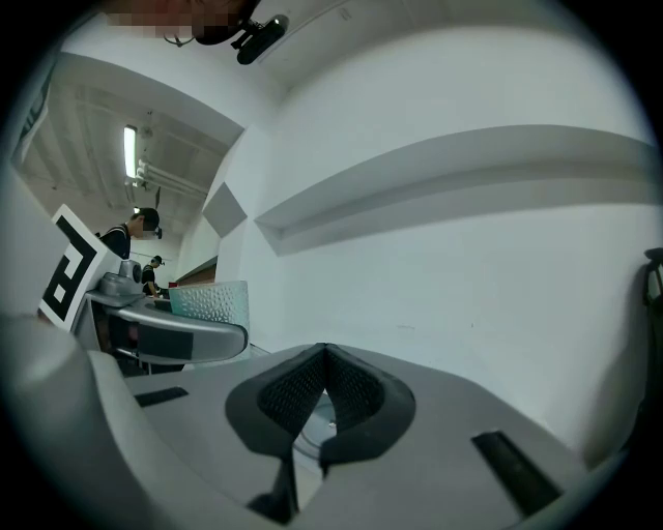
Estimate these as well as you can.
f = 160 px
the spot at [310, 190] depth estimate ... 19.4in
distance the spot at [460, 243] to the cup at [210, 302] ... 19.5in
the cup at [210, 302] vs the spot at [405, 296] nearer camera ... the cup at [210, 302]
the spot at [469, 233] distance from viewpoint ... 12.9in
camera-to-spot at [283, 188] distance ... 22.2in
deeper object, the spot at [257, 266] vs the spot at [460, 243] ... the spot at [257, 266]
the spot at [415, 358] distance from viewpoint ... 13.8in
